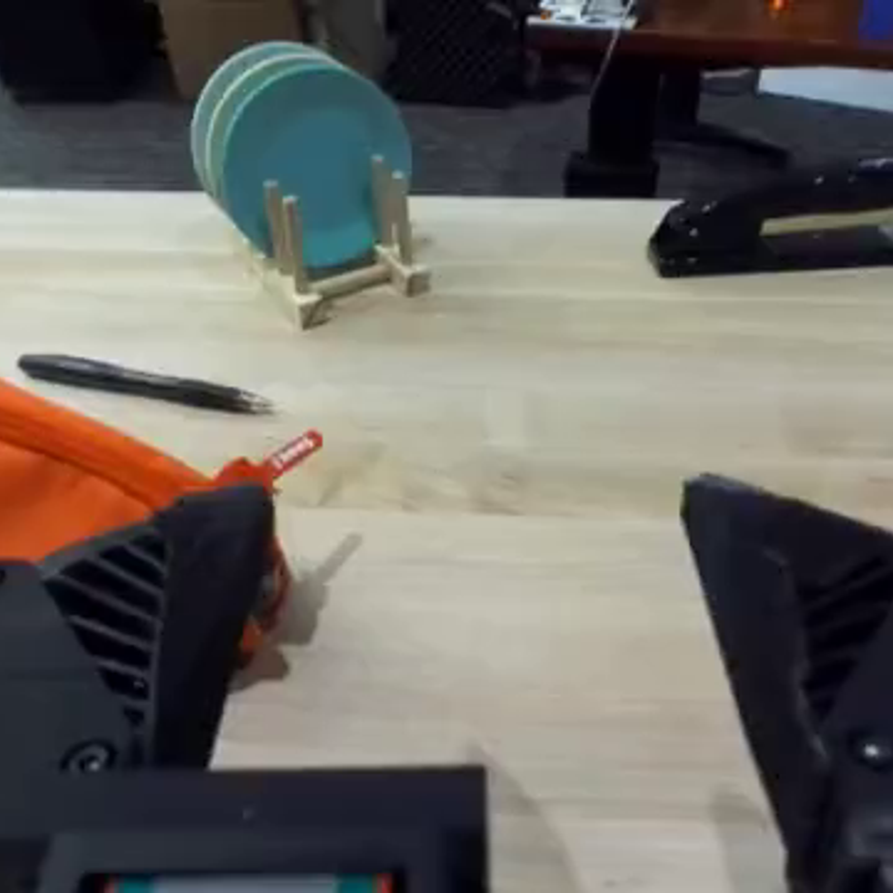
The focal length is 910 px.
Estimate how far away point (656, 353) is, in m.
0.493
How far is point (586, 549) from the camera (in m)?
0.386
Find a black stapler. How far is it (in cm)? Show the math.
Location: (827, 219)
Edges: (796, 170), (801, 269)
Apparent span = √((801 - 796)² + (269 - 170)²) = 99 px
Real span ≈ 5.9 cm
Distance = focal length · real span / apparent span = 910 · 5.9 / 99 = 54.2 cm
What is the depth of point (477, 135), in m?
2.910
